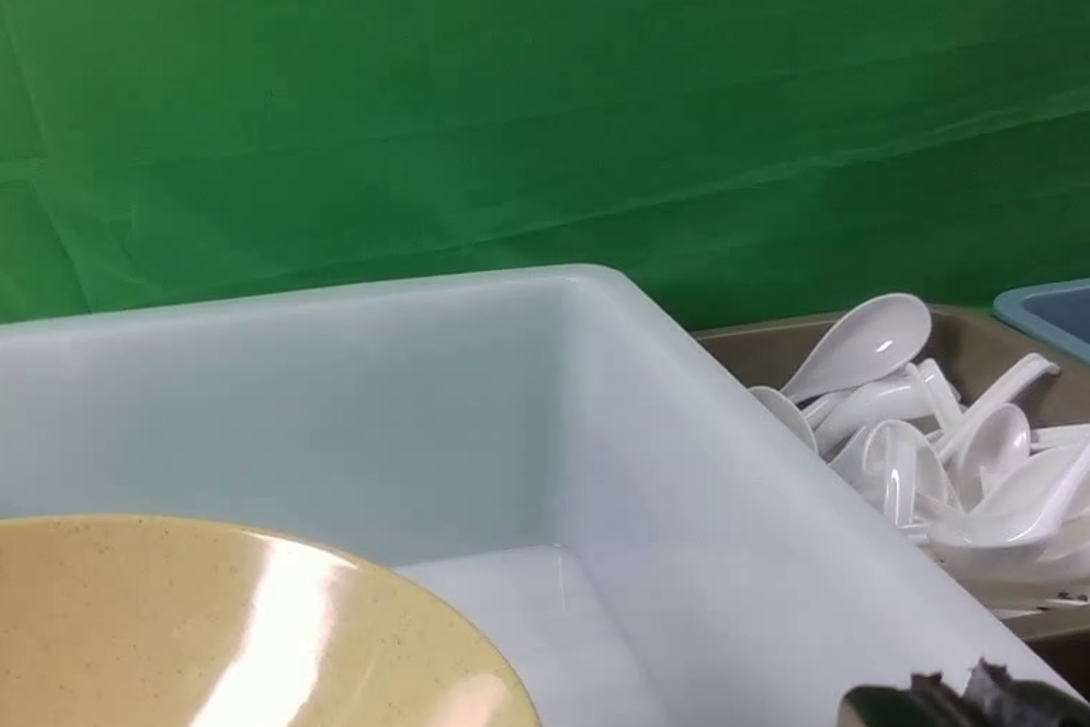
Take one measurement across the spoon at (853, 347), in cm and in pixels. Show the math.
Real size: about 3.8 cm
Edges: (836, 321), (874, 379)
Size in pixels = sqrt((874 - 836)^2 + (379 - 321)^2) = 69 px
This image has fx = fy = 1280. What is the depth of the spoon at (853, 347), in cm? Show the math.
Depth = focal length * real size / size in pixels = 1280 * 3.8 / 69 = 70.5 cm
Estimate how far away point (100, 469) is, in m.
0.622
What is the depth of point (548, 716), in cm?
55.7
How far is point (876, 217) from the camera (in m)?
0.710
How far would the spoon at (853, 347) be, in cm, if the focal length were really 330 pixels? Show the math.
Depth = focal length * real size / size in pixels = 330 * 3.8 / 69 = 18.2 cm
